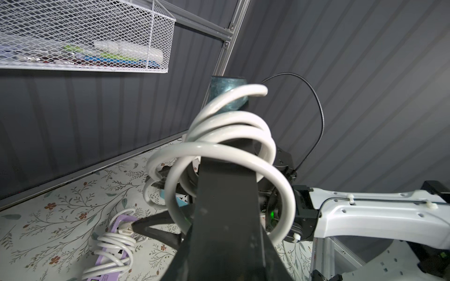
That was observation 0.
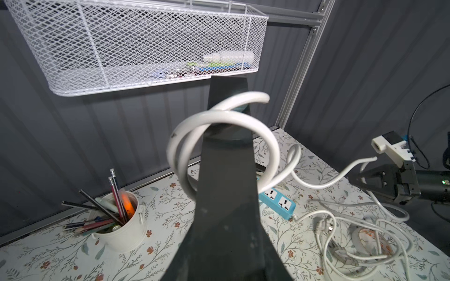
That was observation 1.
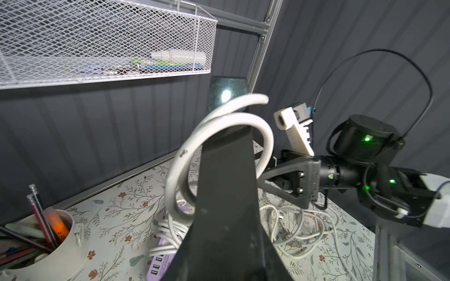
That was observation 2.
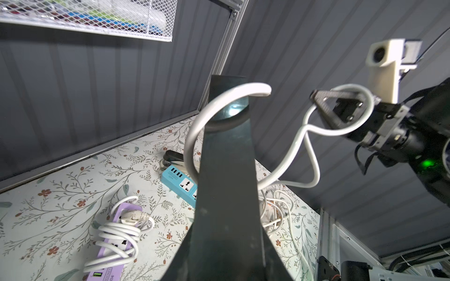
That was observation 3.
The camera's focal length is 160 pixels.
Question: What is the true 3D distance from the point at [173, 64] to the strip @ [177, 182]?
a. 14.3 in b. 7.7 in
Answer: a

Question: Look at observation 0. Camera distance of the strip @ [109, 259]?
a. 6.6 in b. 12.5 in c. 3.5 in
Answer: b

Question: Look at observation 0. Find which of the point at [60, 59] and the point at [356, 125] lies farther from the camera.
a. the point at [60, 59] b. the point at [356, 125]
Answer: b

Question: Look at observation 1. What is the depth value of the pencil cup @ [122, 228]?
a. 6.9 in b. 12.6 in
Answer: b

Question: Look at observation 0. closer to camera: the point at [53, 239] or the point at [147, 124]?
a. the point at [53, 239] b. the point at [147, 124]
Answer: a

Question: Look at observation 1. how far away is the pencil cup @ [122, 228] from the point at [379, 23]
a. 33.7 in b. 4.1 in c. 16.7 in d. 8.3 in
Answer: a

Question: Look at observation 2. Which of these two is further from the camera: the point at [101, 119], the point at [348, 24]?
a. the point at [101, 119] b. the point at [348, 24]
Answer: b

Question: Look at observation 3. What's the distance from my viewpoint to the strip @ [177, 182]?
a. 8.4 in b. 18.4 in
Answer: b

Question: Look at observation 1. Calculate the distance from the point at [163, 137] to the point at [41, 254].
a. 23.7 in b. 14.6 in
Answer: b

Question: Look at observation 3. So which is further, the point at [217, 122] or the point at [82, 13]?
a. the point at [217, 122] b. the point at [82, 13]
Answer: b

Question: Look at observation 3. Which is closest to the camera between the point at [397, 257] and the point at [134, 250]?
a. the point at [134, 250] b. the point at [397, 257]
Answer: a

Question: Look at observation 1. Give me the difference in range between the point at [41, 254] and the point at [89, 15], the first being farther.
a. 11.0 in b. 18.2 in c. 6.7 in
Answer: c

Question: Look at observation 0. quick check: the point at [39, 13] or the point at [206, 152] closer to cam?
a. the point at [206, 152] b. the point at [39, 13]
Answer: a

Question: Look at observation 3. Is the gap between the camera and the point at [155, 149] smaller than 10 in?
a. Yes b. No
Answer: b

